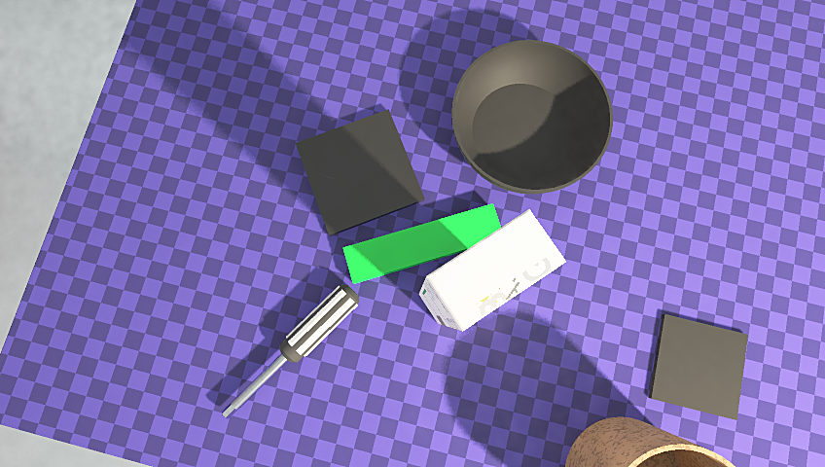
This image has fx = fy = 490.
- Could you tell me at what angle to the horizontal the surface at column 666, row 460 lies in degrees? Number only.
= 0
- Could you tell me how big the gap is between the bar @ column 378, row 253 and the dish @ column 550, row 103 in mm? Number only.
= 15
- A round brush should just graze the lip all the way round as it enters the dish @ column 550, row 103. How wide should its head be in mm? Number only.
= 121
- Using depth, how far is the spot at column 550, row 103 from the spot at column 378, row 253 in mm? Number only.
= 195
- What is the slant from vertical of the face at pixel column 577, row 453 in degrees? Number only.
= 1
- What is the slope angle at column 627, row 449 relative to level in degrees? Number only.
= 89
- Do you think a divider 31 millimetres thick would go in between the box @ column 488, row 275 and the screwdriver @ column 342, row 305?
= yep
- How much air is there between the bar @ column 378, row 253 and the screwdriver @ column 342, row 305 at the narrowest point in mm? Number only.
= 4
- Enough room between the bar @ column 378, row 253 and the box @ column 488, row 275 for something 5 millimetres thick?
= yep
